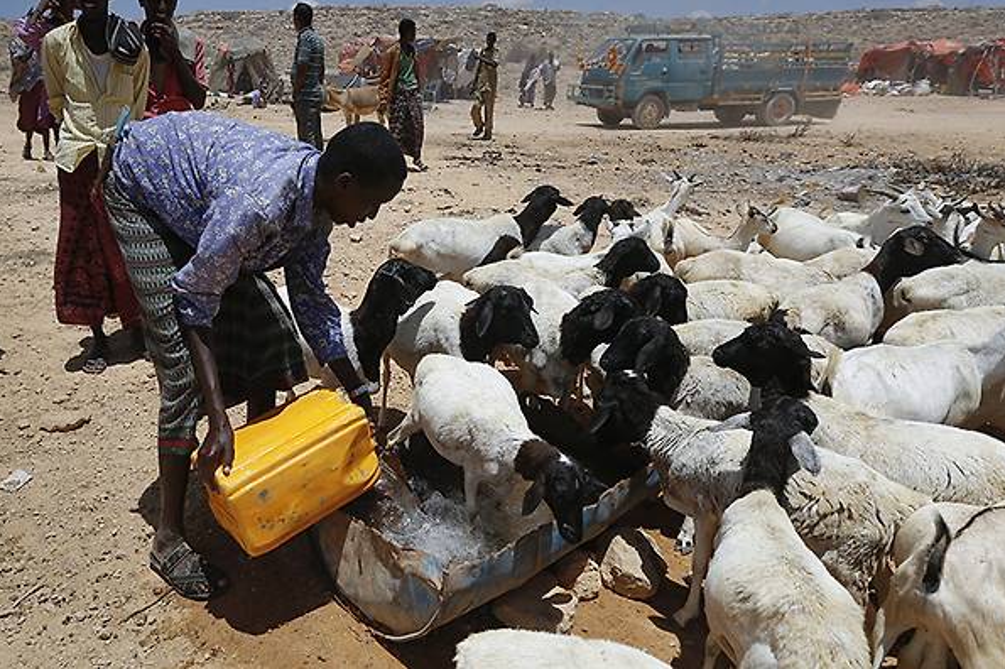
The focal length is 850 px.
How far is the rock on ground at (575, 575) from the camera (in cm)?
409.0
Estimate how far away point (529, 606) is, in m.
3.752
